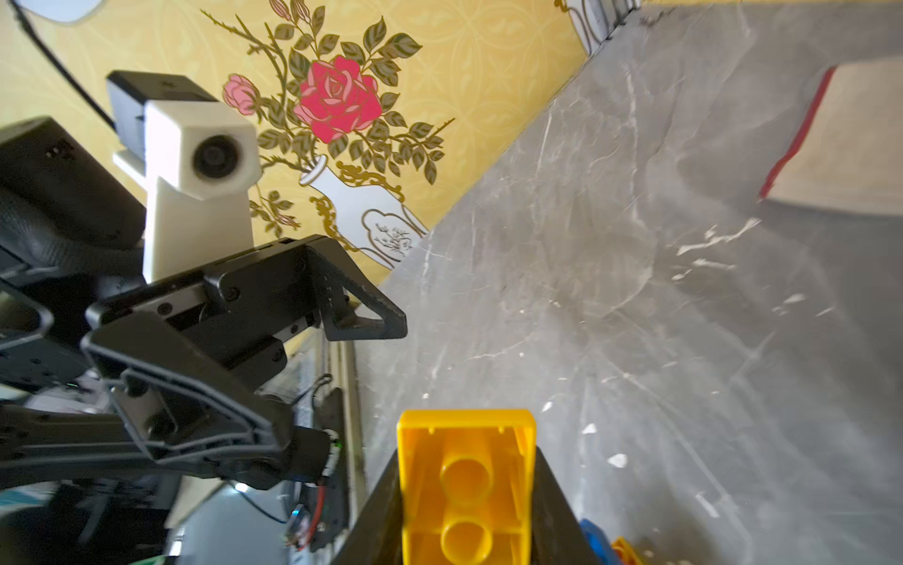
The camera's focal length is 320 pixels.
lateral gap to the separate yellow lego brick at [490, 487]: Right 0.6 centimetres.
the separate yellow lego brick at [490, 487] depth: 7.4 centimetres.
